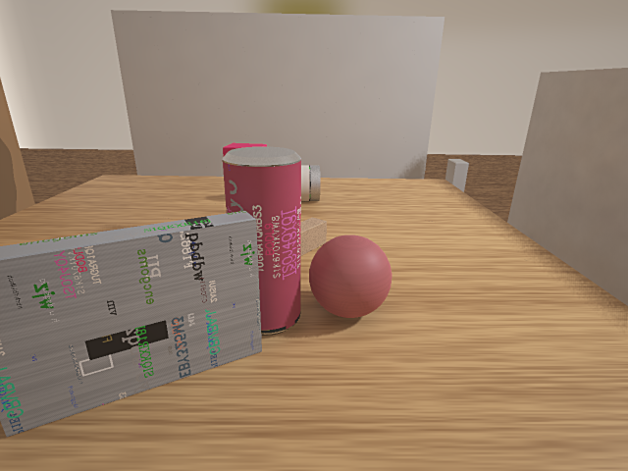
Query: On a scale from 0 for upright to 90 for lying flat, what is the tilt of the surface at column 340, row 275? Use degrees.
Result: 27 degrees
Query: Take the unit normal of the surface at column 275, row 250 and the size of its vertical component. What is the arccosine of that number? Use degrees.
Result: 90 degrees
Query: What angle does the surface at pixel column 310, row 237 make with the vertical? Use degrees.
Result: 0 degrees
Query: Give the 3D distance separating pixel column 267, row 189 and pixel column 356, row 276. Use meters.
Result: 0.090 m
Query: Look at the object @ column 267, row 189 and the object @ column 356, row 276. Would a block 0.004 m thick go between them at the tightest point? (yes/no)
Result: Yes
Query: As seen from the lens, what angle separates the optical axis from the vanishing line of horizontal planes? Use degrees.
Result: 22 degrees
